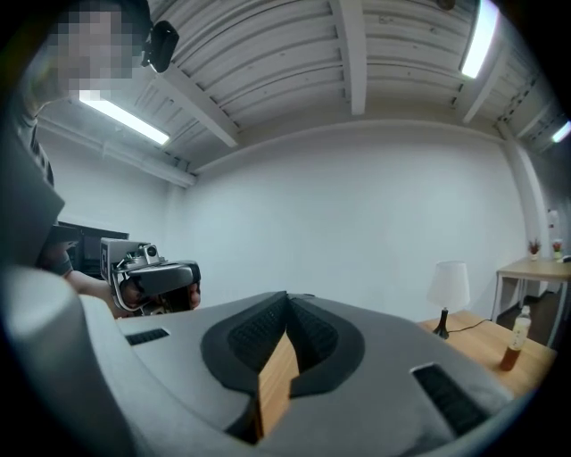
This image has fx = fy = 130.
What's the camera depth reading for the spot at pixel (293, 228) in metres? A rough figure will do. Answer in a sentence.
Measured from the camera, the spot at pixel (293, 228) is 1.4m away.
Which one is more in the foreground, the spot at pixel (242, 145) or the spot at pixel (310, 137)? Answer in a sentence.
Of the spot at pixel (242, 145) and the spot at pixel (310, 137), the lower depth value goes to the spot at pixel (310, 137).
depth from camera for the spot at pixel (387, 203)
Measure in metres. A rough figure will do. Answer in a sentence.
The estimated depth of the spot at pixel (387, 203) from the camera is 1.1m.
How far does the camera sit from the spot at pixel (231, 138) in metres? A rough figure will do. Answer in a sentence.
The range from the camera to the spot at pixel (231, 138) is 1.5m.
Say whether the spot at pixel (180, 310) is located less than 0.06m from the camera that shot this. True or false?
False
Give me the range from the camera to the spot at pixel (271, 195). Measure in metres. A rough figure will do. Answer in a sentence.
Looking through the camera, the spot at pixel (271, 195) is about 1.5m away.
